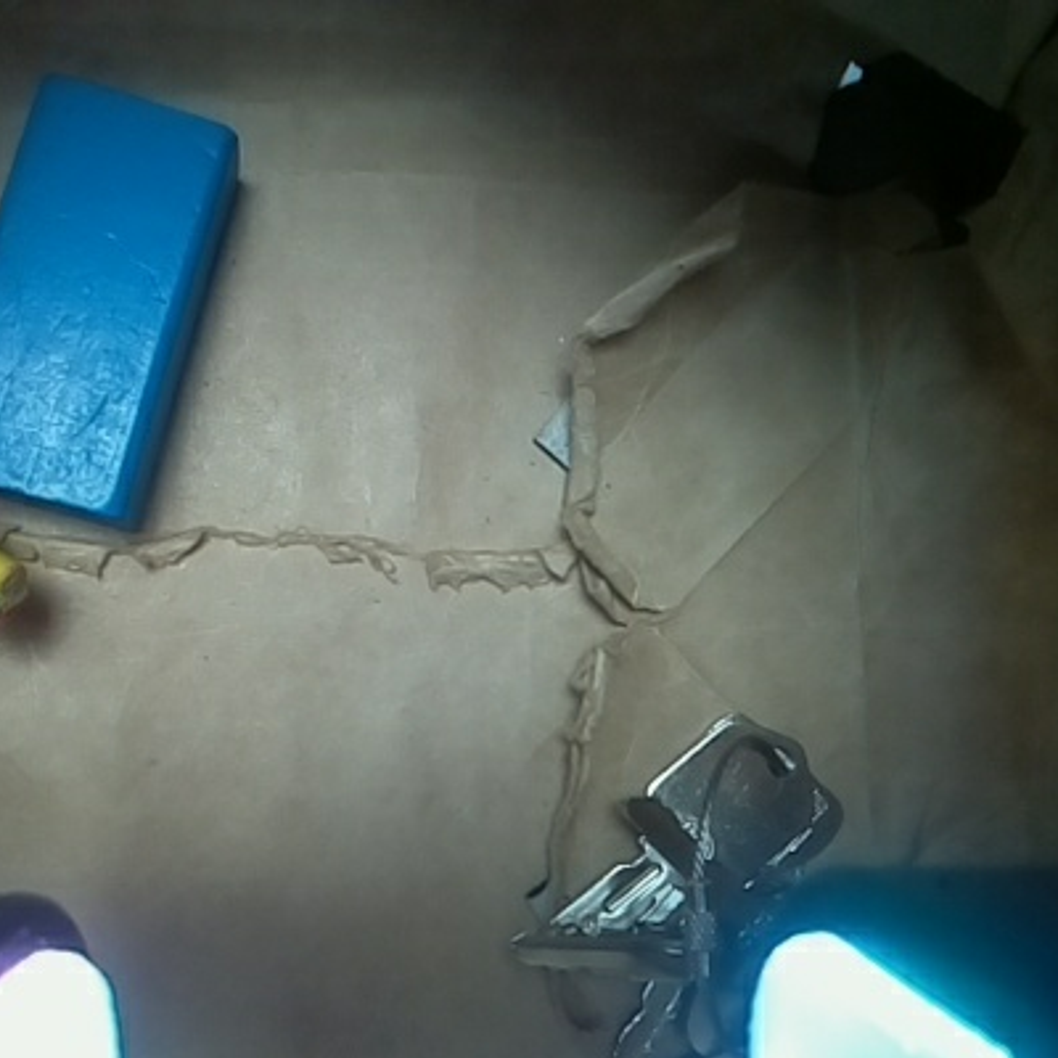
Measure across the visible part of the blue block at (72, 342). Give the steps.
Physical span ~ 6.0 cm
Opposite edges: (29, 498), (141, 101)
Span in the image = sqrt((141 - 29)**2 + (498 - 101)**2) = 412 px
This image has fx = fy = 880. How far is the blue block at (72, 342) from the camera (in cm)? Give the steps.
Distance = focal length * physical span / span in the image = 880 * 6.0 / 412 = 12.8 cm
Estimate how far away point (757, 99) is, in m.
0.143
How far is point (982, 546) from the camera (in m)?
0.139
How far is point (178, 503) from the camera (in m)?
0.139
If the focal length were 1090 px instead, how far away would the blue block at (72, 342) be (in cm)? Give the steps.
Distance = focal length * physical span / span in the image = 1090 * 6.0 / 412 = 15.9 cm
